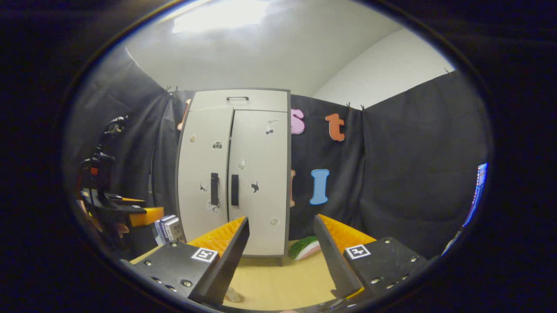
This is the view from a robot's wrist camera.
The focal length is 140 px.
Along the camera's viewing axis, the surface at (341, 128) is 114 cm out.
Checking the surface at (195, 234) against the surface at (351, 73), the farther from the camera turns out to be the surface at (351, 73).
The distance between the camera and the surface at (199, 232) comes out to 49 cm.
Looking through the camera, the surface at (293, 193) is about 100 cm away.
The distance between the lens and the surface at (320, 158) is 106 cm.
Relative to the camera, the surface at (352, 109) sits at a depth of 120 cm.
